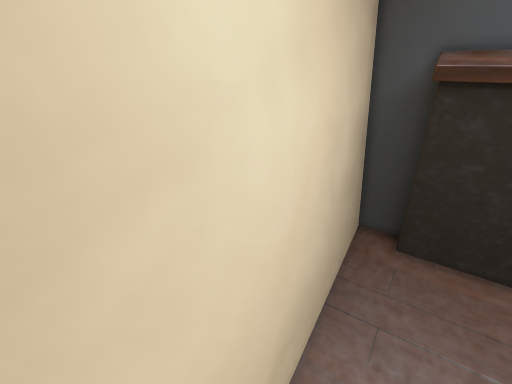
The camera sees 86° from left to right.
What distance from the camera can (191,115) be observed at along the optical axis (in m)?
0.273

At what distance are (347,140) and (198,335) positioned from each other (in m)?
0.631

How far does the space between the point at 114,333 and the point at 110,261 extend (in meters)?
0.077

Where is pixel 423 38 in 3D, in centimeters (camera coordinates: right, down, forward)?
(43.6, -39.9, 71.0)

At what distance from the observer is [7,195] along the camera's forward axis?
0.545ft

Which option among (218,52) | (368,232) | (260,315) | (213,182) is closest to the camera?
(218,52)

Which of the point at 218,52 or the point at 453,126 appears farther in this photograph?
the point at 453,126

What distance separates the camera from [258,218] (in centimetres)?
44.4

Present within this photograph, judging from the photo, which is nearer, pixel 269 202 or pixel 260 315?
pixel 269 202

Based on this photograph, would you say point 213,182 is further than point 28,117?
Yes

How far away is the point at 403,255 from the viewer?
3.779 feet

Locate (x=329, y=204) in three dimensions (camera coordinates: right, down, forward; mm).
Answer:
(211, 36, 785)

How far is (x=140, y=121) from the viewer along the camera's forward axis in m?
0.228

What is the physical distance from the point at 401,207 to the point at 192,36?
1.088 m

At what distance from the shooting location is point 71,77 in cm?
17.9

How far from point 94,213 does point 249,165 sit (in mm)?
213

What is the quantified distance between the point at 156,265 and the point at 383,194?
103.4cm

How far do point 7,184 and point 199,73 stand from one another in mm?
179

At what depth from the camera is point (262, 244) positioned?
18.88 inches

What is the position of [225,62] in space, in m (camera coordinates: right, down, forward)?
(-0.033, -0.140, 0.295)

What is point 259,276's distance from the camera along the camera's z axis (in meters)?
0.501

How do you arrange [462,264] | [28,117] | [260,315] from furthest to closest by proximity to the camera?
[462,264], [260,315], [28,117]

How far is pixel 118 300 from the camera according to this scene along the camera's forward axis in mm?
253
